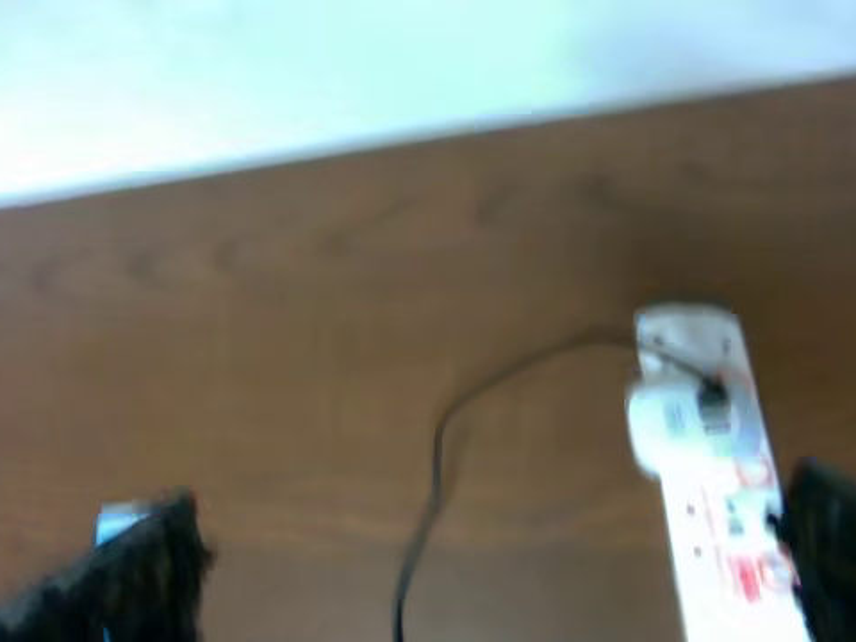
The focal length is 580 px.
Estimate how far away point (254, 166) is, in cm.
56.2
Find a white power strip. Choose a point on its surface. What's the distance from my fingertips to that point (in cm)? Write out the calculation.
Where the fingertips would meet: pixel (467, 530), depth ≈ 9.5 cm
White power strip: pixel (701, 448), depth ≈ 31.2 cm
Forward = object depth − fingertip depth = 31.2 − 9.5 = 21.7 cm
Right of the fingertips ≈ 12.6 cm
Down from the fingertips ≈ 3.6 cm
Distance = √(forward² + right² + down²) = √(21.7² + 12.6² + 3.6²) = 25.3 cm
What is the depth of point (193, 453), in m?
0.44
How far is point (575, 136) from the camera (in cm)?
49.5
